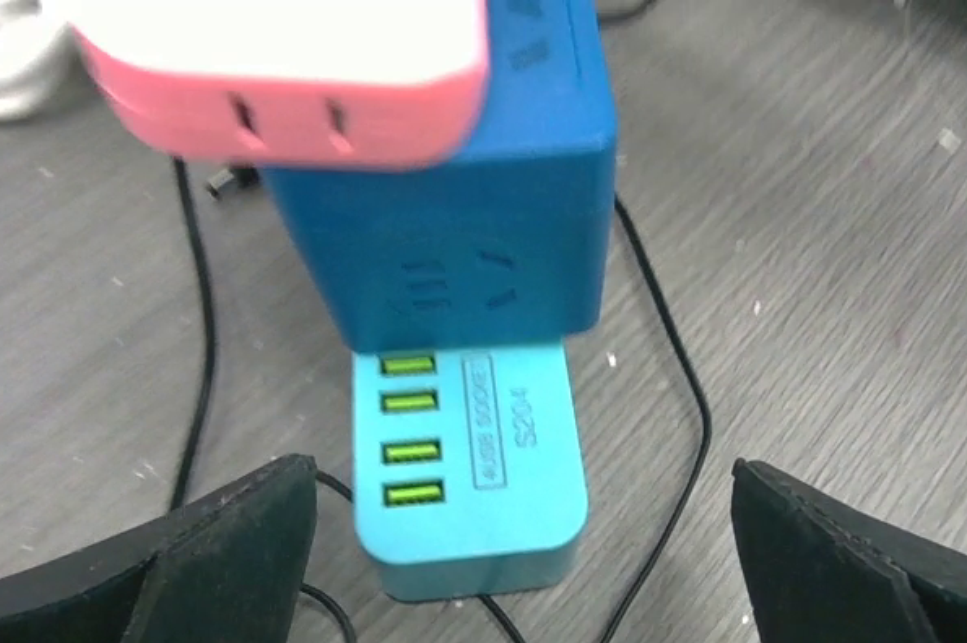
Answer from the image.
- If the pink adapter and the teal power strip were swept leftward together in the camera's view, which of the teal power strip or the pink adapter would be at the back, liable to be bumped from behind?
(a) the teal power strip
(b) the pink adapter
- (a)
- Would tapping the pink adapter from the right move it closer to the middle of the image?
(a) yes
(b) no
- (b)
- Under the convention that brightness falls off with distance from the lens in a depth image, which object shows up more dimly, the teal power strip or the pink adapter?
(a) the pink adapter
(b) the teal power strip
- (b)
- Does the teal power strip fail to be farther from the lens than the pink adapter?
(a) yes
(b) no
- (b)
